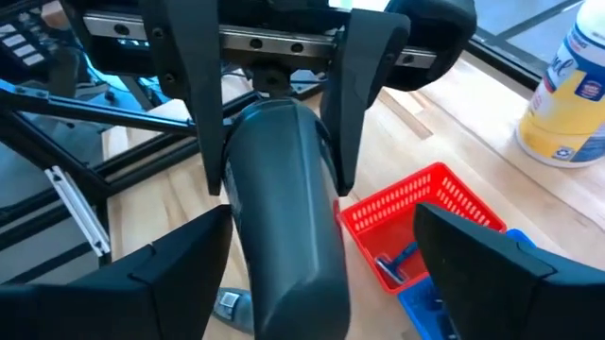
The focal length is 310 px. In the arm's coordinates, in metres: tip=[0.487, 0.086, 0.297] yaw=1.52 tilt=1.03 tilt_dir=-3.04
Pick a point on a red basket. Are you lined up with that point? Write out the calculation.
Red basket: at (376, 220)
Spot straight below the gripper: (330, 221)
Offset right in the image ≈ 0.020 m
Offset up in the image ≈ 0.147 m
Image right, in the arm's axes = (cos(yaw), sin(yaw)) = (cos(1.52), sin(1.52)) = (0.051, 0.999)
Image up, in the arm's axes = (-sin(yaw), cos(yaw)) = (-0.999, 0.051)
Move = offset right × image right + offset up × image up = 0.020 × (0.051, 0.999) + 0.147 × (-0.999, 0.051) = (-0.146, 0.027) m
Goal = tip + move = (0.487, 0.086) + (-0.146, 0.027) = (0.341, 0.113) m
Distance to move = √((-0.146)² + 0.027²) = 0.148 m
Lined up (within 0.02 m)? 0.148 ≥ 0.02, so no
